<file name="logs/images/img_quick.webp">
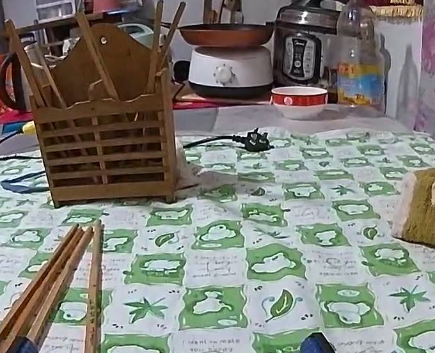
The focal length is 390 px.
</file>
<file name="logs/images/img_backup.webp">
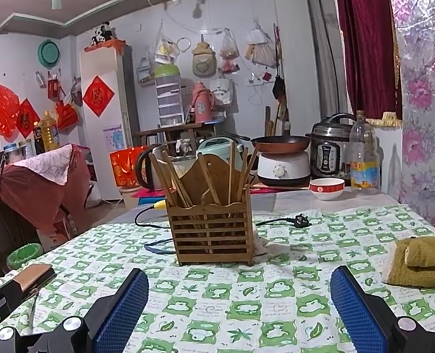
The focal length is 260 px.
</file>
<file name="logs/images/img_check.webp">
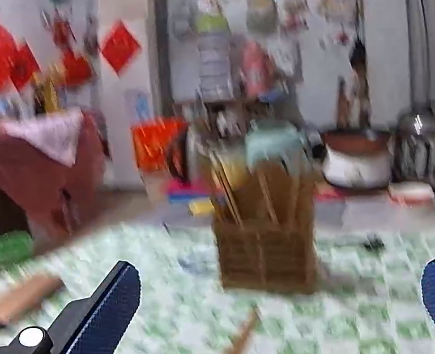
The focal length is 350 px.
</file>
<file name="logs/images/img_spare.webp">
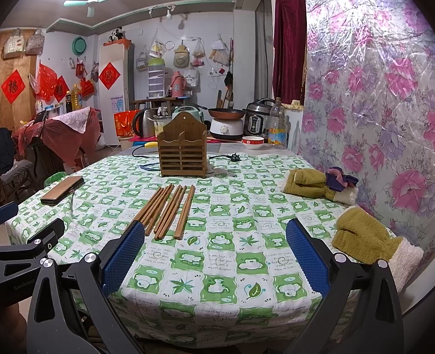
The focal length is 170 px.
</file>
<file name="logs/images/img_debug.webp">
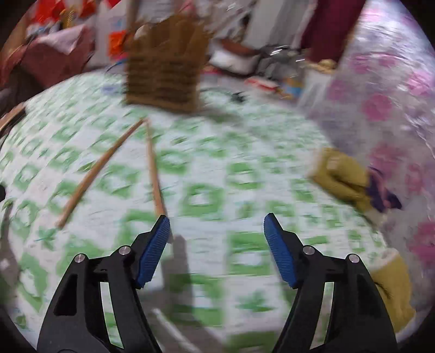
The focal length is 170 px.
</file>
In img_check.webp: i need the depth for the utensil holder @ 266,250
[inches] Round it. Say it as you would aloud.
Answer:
Twenty inches
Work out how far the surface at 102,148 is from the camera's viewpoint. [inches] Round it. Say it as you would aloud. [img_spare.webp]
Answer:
Ninety-eight inches
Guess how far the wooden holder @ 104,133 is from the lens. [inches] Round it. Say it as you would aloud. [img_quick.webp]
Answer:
Sixteen inches
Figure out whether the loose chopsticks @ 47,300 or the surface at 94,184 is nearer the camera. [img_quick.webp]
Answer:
The loose chopsticks @ 47,300
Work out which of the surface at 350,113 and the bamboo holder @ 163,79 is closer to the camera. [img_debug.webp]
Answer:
The bamboo holder @ 163,79
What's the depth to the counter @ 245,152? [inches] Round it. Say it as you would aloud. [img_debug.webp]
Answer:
Ten inches
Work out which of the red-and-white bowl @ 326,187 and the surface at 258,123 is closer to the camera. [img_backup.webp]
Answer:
The red-and-white bowl @ 326,187
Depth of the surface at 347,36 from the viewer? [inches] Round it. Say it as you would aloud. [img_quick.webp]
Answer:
Thirty-three inches
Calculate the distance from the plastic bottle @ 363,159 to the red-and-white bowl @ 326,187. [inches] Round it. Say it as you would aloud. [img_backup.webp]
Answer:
Seven inches
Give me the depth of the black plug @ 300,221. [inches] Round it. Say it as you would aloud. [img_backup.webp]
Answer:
Twenty-three inches
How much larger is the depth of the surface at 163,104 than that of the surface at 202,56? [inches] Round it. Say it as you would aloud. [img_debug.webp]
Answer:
Two inches
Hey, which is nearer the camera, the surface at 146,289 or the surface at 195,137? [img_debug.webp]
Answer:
The surface at 146,289
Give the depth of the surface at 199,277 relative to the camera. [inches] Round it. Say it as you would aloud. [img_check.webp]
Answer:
Twenty-three inches
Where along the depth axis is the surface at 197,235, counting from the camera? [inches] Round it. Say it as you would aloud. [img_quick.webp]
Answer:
Fourteen inches
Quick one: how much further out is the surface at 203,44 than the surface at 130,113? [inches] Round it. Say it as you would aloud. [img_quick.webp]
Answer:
Twenty-two inches
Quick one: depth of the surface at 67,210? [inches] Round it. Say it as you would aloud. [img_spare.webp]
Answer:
Eleven inches
